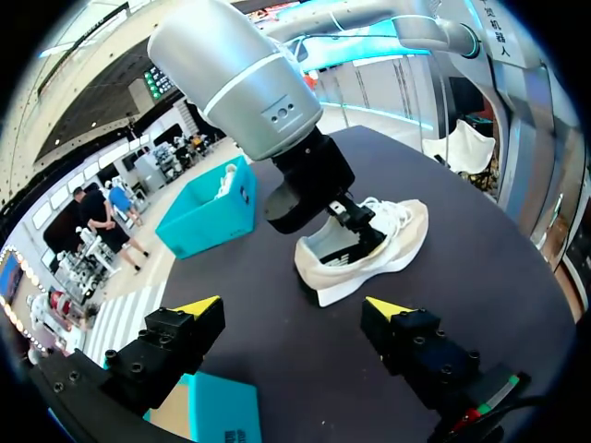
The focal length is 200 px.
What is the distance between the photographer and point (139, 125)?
200.84 inches

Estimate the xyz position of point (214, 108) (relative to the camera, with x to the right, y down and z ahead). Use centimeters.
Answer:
(-6.7, -10.0, 13.4)

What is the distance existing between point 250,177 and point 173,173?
6.98 meters

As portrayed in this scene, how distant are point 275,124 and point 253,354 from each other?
34.5 cm

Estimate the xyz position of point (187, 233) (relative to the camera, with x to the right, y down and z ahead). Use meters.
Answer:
(-0.317, 0.023, 0.527)

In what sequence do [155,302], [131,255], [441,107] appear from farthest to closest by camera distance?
[131,255] > [155,302] > [441,107]

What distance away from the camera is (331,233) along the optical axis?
0.34m

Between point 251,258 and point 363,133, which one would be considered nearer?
point 251,258

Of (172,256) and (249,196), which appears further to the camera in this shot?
(172,256)

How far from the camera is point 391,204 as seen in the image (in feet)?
1.01

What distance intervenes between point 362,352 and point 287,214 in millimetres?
229

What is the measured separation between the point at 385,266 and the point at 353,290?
0.228ft

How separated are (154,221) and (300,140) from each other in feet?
15.55

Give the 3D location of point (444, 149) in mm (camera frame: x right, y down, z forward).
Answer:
(1207, -617, 1124)

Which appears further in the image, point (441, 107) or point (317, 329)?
point (441, 107)

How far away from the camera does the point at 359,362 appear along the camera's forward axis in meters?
0.22

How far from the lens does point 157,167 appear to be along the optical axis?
577.0cm

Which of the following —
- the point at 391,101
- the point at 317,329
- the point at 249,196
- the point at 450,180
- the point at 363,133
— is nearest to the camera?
the point at 317,329

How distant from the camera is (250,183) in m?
0.72

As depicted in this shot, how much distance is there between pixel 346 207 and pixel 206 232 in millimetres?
450

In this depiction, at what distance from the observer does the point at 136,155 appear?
208.80 inches

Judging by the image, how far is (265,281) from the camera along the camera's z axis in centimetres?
40.7

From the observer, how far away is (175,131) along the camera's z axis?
238.96 inches
